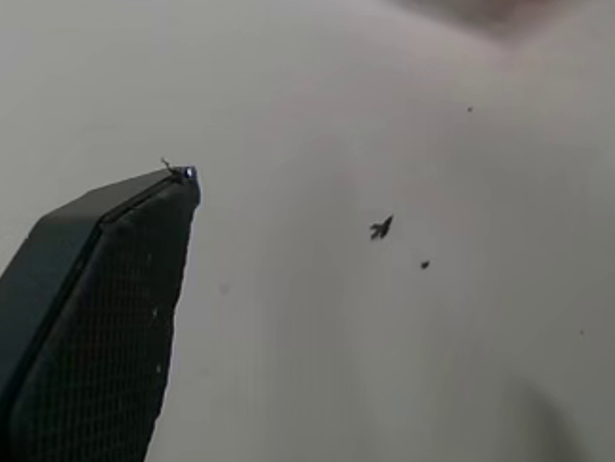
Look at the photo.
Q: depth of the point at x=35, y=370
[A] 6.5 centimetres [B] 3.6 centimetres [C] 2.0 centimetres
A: A
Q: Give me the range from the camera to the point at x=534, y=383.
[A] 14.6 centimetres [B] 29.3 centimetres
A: A
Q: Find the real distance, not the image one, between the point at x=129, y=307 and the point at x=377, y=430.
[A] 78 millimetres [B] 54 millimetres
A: A
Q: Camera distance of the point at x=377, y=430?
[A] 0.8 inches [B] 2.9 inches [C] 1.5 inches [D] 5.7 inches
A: D
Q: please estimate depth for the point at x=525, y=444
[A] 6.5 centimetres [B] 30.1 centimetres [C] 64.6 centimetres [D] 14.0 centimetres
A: D
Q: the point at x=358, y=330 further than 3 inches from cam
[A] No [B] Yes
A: B
